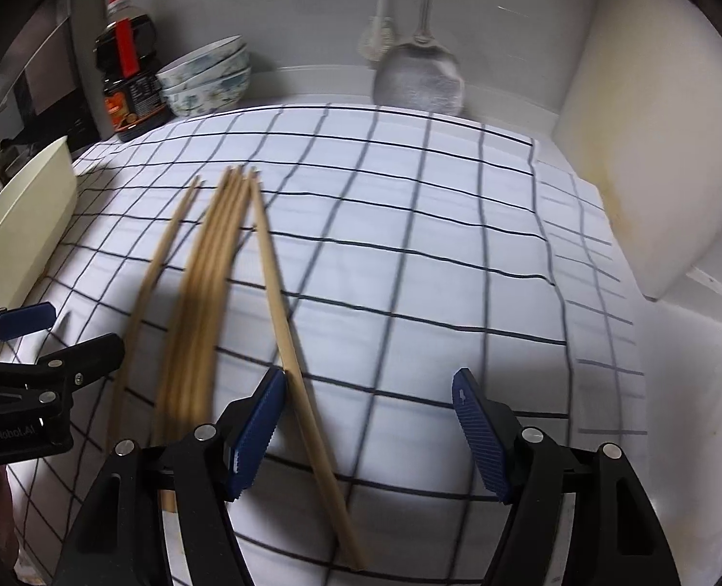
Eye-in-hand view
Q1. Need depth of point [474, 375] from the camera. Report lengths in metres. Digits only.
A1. 0.123

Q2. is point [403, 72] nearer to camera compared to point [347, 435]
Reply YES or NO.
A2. NO

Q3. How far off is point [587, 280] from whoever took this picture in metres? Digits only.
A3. 0.160

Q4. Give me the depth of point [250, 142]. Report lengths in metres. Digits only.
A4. 0.234

